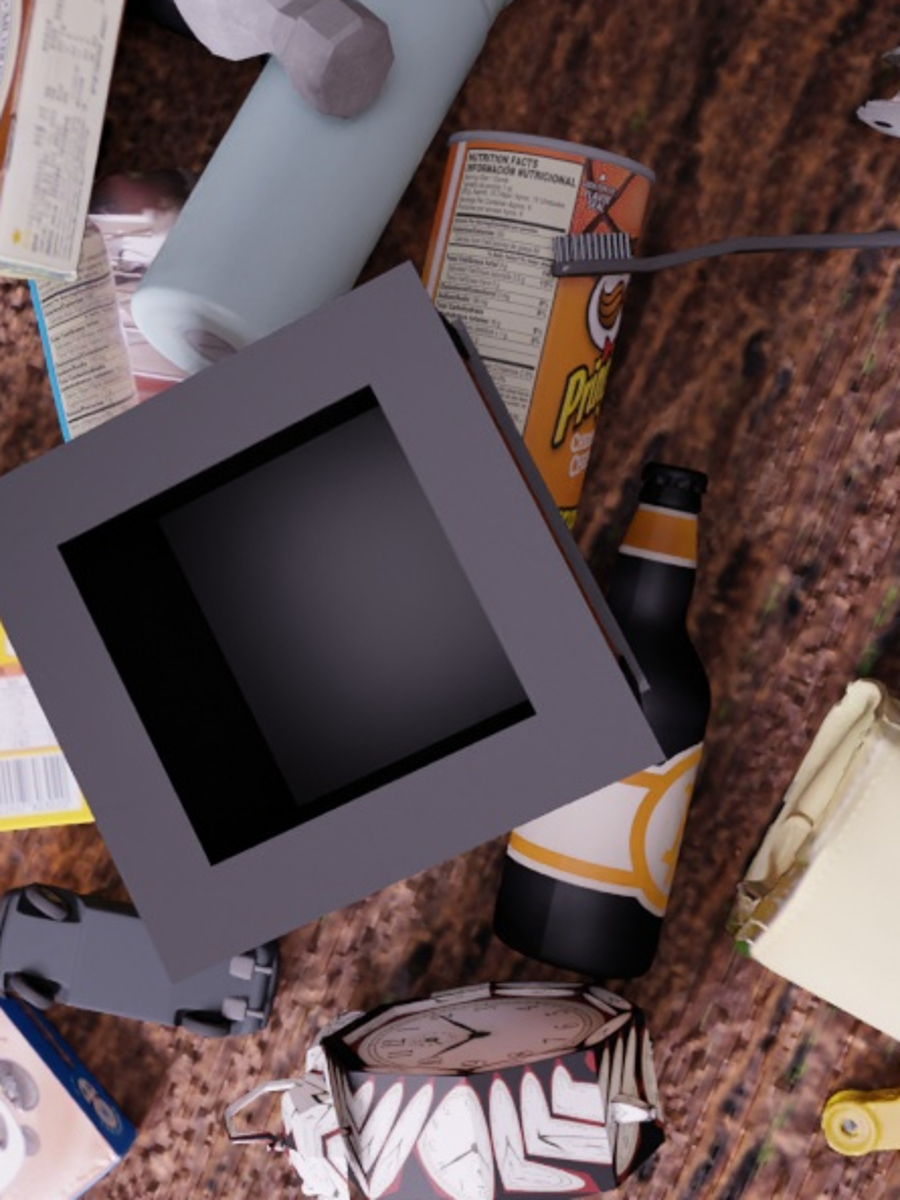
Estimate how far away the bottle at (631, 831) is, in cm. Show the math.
Opposite edges: (683, 467), (566, 969)
Real size ~ 18.7 cm
Size in the image = sqrt((683 - 566)**2 + (969 - 467)**2) = 515 px
Focal length ~ 1860 px
Distance from the camera = focal length * real size / size in the image = 1860 * 18.7 / 515 = 67.5 cm
